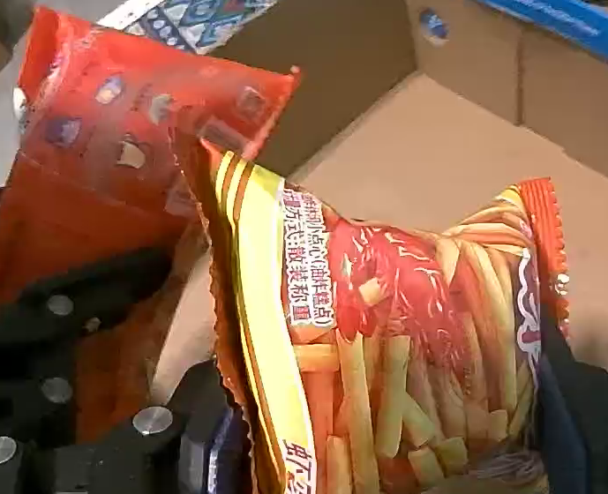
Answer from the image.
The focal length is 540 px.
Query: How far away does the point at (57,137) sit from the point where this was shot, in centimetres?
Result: around 15cm
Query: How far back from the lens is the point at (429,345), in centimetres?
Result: around 9cm
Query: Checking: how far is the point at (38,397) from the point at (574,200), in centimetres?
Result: around 28cm
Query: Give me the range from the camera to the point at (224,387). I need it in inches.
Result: around 4in
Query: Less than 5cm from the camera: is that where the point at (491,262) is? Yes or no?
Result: no
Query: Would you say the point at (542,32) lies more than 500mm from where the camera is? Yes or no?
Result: no
